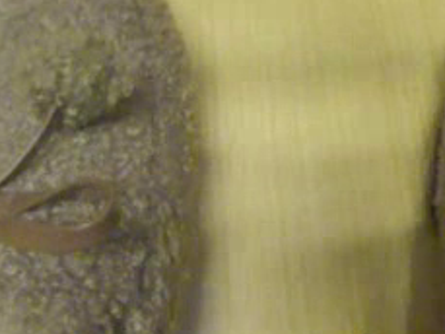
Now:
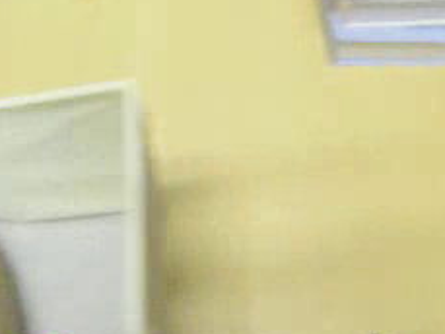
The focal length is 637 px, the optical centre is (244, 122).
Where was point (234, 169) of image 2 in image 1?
out of view
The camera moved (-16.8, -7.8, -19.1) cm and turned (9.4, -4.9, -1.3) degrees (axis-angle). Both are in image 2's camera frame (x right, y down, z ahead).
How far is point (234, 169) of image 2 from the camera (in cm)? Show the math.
In image 1: out of view, so can't triangulate
Estimated depth ≈ 42.8 cm
